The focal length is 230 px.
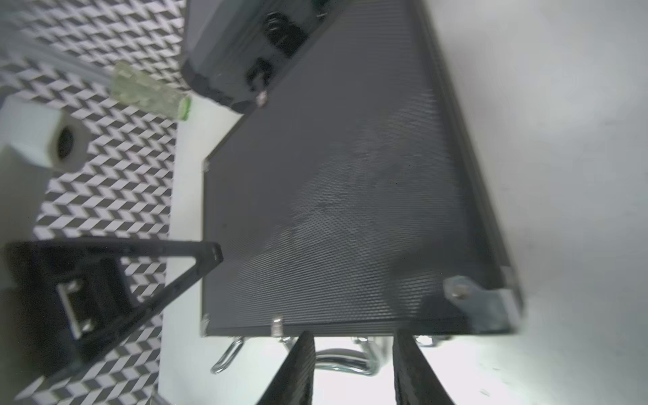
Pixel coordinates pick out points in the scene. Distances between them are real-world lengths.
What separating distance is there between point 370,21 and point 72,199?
29.04 inches

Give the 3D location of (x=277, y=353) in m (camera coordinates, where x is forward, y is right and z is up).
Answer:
(0.244, -0.054, -0.148)

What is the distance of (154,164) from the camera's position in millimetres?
654

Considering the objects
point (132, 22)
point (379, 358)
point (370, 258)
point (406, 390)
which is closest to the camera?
point (406, 390)

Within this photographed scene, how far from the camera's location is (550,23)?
0.131m

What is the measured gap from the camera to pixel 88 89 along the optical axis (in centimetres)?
56.8

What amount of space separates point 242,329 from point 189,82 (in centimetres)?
26.4

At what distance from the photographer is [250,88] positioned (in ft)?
0.905

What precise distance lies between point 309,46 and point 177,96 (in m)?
0.572

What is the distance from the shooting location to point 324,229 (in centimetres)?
14.6

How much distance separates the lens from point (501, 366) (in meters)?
0.128

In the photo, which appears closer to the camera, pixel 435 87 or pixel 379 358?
pixel 435 87

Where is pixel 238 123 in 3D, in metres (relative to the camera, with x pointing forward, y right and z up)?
(0.235, -0.092, 0.080)

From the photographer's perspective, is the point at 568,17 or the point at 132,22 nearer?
the point at 568,17

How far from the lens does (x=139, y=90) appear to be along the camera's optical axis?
0.536m

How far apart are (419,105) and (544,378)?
0.145 meters

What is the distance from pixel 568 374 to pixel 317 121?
19.0cm

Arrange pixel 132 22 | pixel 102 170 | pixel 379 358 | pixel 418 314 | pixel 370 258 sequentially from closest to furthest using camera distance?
1. pixel 418 314
2. pixel 370 258
3. pixel 379 358
4. pixel 132 22
5. pixel 102 170

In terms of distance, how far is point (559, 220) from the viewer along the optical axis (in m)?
0.120

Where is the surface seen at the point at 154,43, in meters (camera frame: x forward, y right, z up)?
(0.526, -0.402, 0.353)

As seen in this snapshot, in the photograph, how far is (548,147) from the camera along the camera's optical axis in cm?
12.6

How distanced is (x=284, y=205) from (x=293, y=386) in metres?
0.122

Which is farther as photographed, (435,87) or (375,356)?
(375,356)
